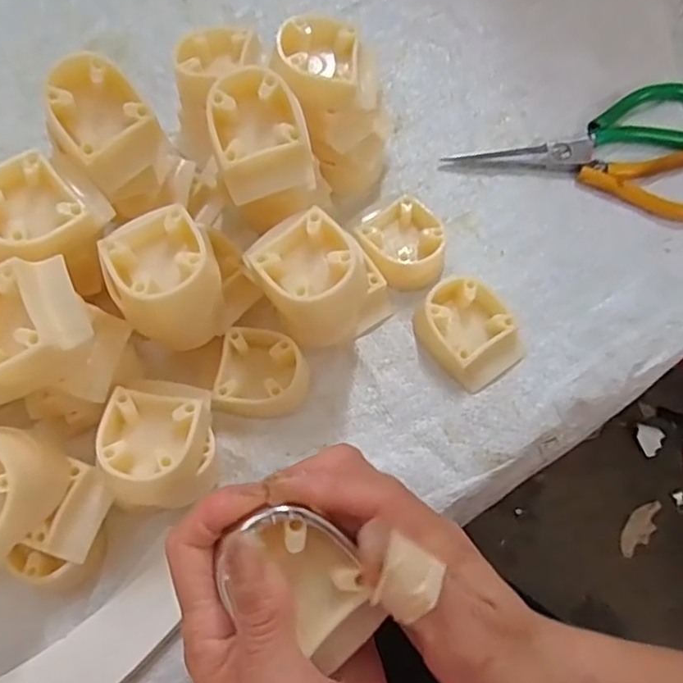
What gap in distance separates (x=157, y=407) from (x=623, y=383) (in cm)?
26.3

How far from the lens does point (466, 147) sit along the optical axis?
0.43 m

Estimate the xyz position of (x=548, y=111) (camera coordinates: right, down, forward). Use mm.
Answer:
(140, -155, 443)

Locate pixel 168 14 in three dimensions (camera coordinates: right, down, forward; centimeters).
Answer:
(-13.3, -24.9, 47.9)

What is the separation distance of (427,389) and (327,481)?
0.539 ft

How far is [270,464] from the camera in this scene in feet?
1.09

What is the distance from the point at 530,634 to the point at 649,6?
0.44 meters

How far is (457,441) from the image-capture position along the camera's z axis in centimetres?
34.8

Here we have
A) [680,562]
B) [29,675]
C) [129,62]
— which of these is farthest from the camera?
[680,562]

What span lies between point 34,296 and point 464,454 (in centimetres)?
23.5

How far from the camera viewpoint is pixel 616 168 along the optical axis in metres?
0.43

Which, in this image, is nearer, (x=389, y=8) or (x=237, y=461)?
(x=237, y=461)

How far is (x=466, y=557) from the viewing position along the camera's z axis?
21.6 cm

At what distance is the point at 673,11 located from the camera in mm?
466

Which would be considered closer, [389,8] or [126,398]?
[126,398]

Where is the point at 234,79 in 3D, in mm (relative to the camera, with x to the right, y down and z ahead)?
(-55, -131, 316)

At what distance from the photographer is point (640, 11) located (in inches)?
18.22

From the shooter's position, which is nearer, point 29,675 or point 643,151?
point 29,675

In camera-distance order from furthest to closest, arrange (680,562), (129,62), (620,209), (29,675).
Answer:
(680,562) → (129,62) → (620,209) → (29,675)

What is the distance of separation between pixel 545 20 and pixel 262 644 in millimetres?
470

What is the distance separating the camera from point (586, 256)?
0.40m

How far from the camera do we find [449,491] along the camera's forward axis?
335 mm

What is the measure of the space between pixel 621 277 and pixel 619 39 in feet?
0.61
